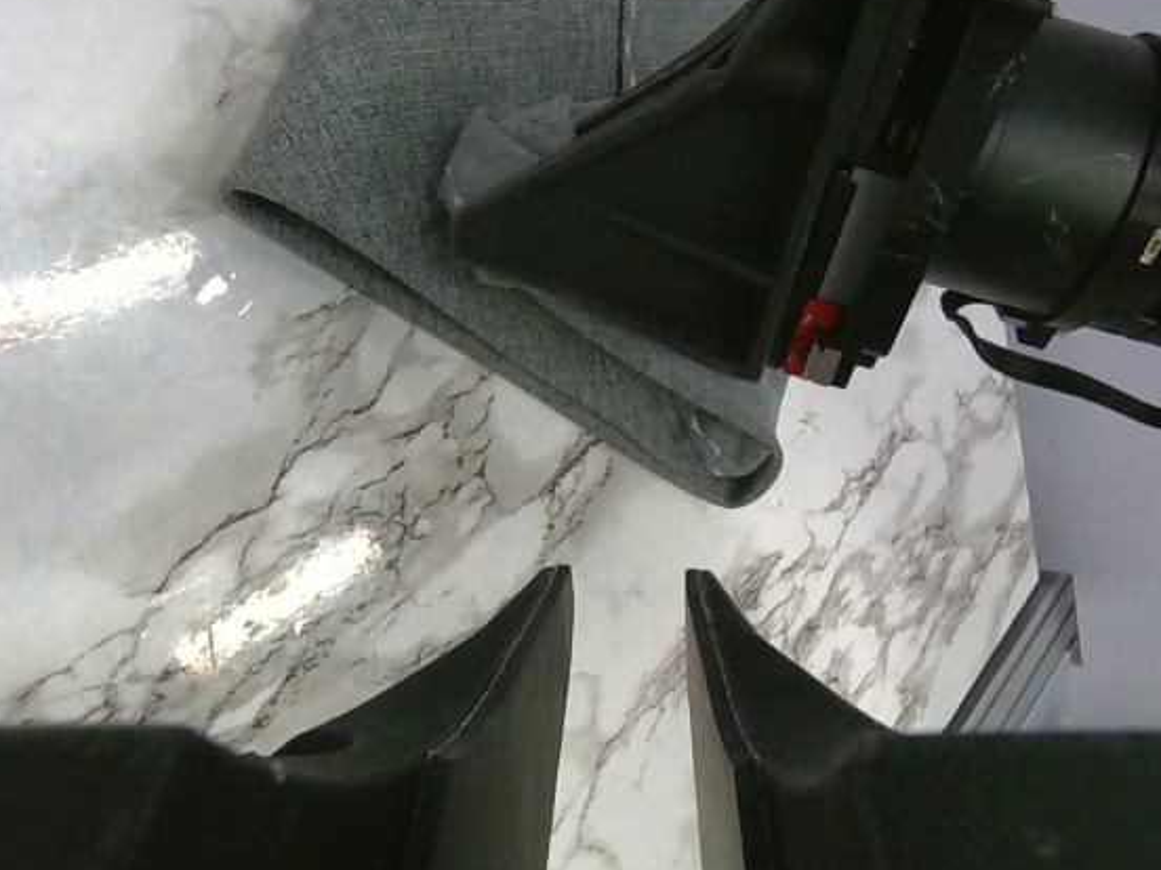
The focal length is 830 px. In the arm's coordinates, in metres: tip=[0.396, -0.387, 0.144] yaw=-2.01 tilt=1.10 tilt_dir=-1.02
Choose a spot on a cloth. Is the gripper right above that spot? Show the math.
Cloth: pixel (396, 61)
Spot straight below the gripper: (325, 541)
Offset right in the image ≈ 0.008 m
Offset up in the image ≈ 0.128 m
Image right, in the arm's axes = (cos(yaw), sin(yaw)) = (cos(-2.01), sin(-2.01)) = (-0.425, -0.905)
Image up, in the arm's axes = (-sin(yaw), cos(yaw)) = (0.905, -0.425)
Move = offset right × image right + offset up × image up = 0.008 × (-0.425, -0.905) + 0.128 × (0.905, -0.425) = (0.112, -0.062) m
New position = tip + move = (0.396, -0.387) + (0.112, -0.062) = (0.508, -0.449) m
Length of the move = √(0.112² + (-0.062)²) = 0.128 m
Lined up (within 0.02 m)? 0.128 ≥ 0.02, so no
